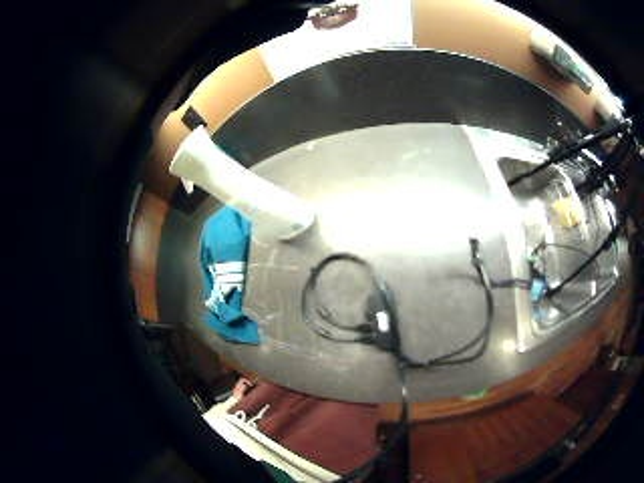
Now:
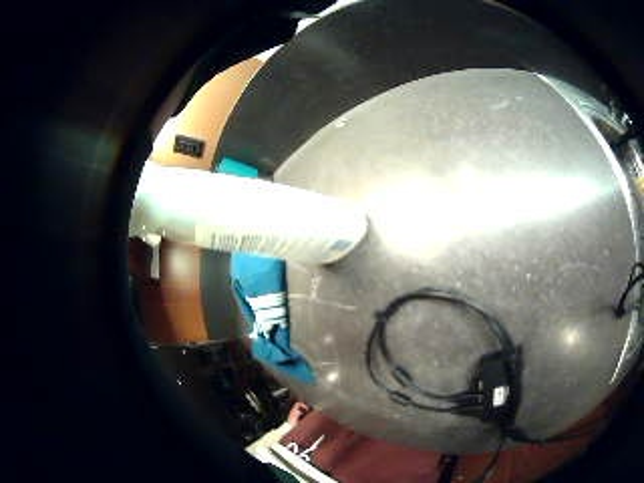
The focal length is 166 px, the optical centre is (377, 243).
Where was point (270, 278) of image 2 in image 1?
[236, 250]
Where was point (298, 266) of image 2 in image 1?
[260, 242]
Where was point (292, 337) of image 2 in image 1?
[245, 301]
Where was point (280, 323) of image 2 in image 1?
[238, 286]
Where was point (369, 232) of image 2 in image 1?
[315, 223]
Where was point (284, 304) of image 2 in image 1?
[244, 272]
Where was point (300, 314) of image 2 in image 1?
[256, 280]
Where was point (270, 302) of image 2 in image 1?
[233, 268]
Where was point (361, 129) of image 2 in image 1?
[323, 155]
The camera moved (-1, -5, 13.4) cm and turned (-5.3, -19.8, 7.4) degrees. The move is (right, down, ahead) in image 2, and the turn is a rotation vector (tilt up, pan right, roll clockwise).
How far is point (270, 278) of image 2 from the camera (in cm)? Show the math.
In image 1: (236, 250)
Lens distortion: too large to triangulate
Depth ≈ 27.2 cm
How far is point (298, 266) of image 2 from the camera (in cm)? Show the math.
In image 1: (260, 242)
Lens distortion: too large to triangulate
Depth ≈ 27.4 cm
